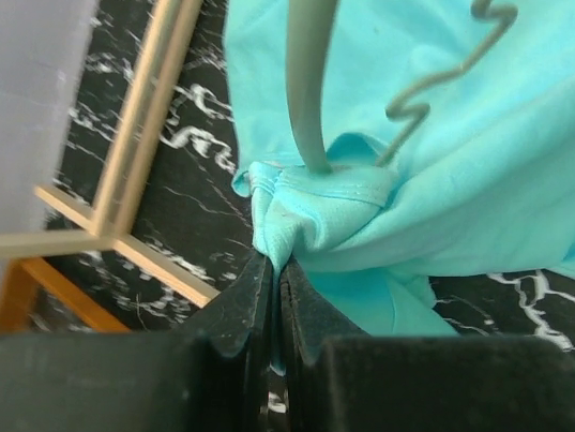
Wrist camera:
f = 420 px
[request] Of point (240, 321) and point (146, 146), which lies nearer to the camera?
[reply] Should be point (240, 321).
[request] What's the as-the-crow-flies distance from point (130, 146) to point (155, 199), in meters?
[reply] They're about 0.060 meters apart.
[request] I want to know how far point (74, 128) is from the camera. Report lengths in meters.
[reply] Roughly 0.482 meters from the viewpoint.
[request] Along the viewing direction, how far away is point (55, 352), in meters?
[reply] Estimated at 0.033 meters.
